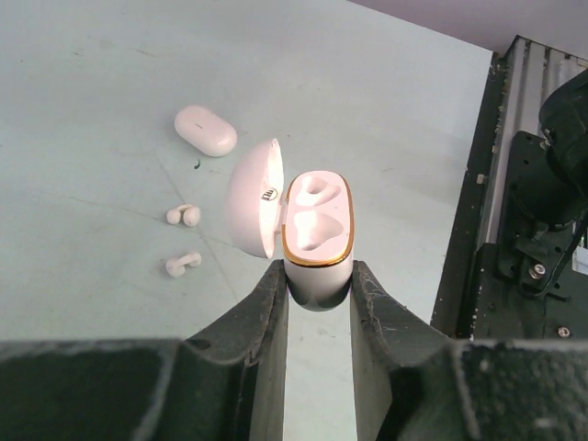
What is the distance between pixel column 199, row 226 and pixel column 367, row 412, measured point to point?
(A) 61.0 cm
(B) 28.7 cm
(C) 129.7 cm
B

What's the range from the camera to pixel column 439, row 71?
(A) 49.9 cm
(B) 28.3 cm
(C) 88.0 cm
A

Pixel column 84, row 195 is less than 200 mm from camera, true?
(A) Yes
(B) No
B

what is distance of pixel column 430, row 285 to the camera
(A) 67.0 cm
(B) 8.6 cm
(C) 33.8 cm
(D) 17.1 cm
C

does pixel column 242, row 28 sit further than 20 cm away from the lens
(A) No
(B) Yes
B

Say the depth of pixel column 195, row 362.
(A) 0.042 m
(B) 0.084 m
A

